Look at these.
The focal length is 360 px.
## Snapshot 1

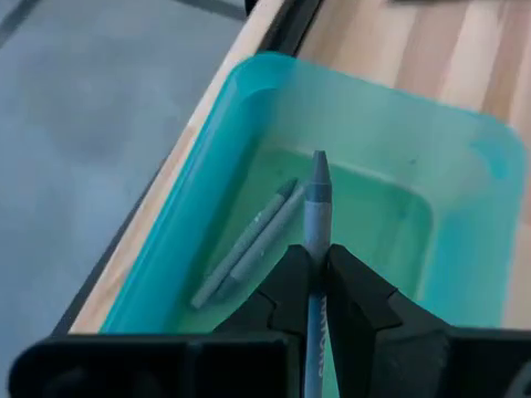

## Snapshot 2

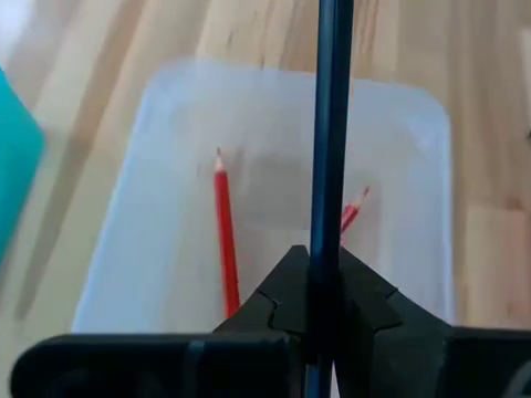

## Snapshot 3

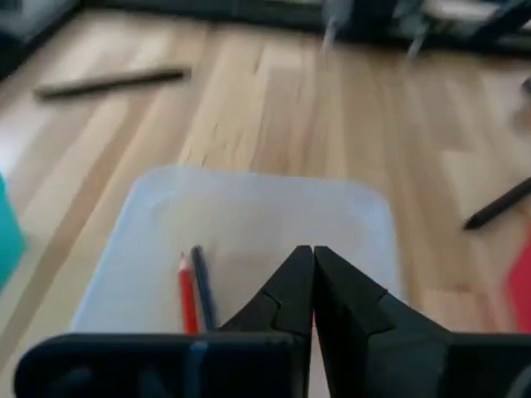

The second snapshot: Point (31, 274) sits 20.7cm from the camera.
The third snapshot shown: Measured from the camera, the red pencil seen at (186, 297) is 21.5cm away.
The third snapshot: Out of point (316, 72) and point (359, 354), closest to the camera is point (359, 354).
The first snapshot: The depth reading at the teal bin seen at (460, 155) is 17.3cm.
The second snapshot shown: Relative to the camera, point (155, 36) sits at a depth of 27.2cm.
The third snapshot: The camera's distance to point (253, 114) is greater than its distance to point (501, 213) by 7.5cm.
